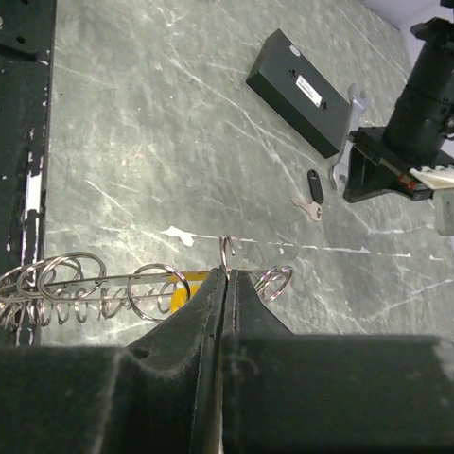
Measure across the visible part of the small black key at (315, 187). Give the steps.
Real size ~ 4.7 cm
Edge pixels: (311, 169), (319, 203)
Size in pixels = sqrt((319 - 311)**2 + (203 - 169)**2) = 35 px
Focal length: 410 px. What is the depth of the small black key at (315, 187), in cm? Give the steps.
Depth = focal length * real size / size in pixels = 410 * 4.7 / 35 = 55.1 cm
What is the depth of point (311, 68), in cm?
57.5
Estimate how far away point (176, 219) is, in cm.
39.8
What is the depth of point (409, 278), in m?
0.637
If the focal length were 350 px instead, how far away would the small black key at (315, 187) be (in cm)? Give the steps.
Depth = focal length * real size / size in pixels = 350 * 4.7 / 35 = 47.0 cm
